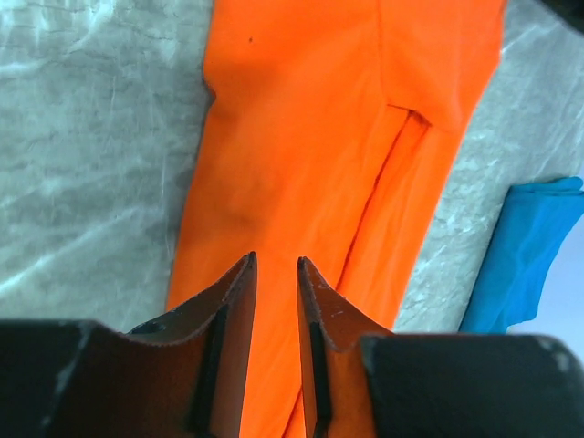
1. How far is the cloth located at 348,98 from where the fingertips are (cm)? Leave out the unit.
11.3
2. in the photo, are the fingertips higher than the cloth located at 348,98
no
